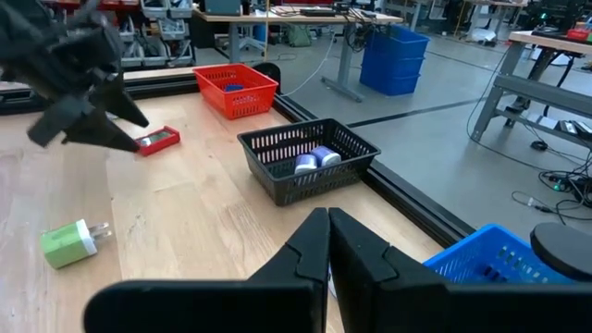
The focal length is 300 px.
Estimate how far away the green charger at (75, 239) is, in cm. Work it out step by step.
True span ~ 3.3 cm
Opposite edges: (70, 224), (83, 258)
Apparent span = sqrt((83 - 70)**2 + (258 - 224)**2) = 36 px
Distance = focal length * true span / apparent span = 300 * 3.3 / 36 = 27.5 cm
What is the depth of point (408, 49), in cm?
264.1
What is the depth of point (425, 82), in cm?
329.2
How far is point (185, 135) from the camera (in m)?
0.48
